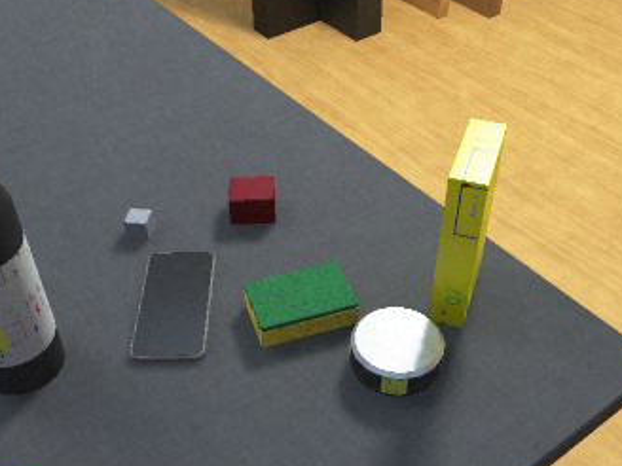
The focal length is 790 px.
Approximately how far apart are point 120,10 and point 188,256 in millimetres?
615

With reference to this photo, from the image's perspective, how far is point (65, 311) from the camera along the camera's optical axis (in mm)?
784

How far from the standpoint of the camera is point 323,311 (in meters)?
0.741

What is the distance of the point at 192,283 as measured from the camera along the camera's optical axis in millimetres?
801

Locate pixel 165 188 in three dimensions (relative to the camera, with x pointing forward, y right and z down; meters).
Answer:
(0.932, -0.171, -0.052)

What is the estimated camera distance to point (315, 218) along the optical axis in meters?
0.888

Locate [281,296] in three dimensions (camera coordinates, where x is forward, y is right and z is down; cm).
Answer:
(75.7, -2.8, 6.1)

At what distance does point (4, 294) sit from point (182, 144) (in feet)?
1.341

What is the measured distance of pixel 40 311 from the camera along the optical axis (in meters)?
0.677

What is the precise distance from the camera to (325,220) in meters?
0.886

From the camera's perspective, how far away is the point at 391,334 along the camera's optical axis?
71.1 cm

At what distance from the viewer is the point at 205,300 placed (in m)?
0.783

